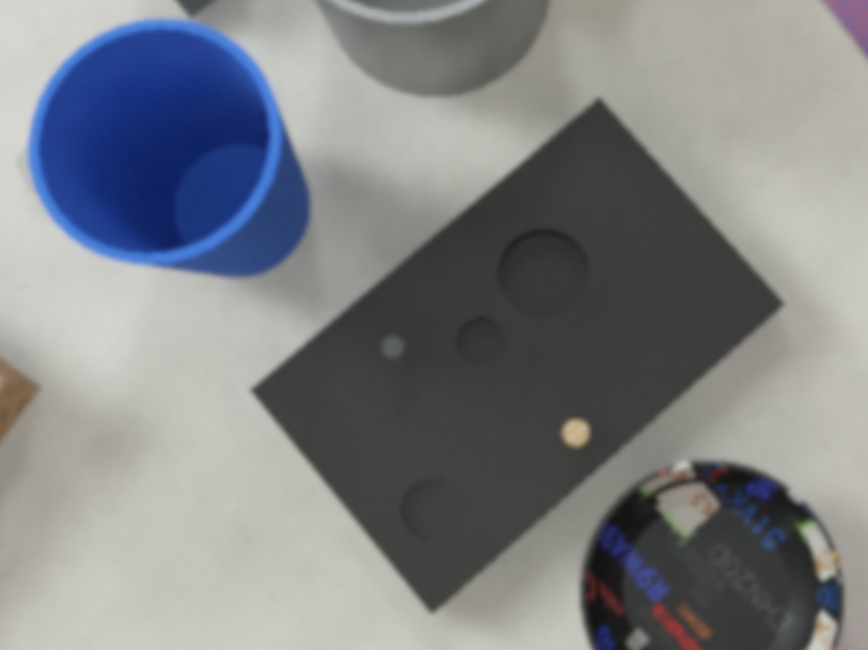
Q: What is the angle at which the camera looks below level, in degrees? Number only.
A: 81
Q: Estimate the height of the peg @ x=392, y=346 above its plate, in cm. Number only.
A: 2.2
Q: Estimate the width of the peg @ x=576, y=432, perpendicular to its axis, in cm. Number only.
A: 0.8
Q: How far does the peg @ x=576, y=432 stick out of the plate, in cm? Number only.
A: 2.5
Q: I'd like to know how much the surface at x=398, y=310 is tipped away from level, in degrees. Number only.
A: 0
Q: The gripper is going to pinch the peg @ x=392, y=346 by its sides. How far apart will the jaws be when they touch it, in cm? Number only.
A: 0.7
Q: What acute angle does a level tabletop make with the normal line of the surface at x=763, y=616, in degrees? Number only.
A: 90
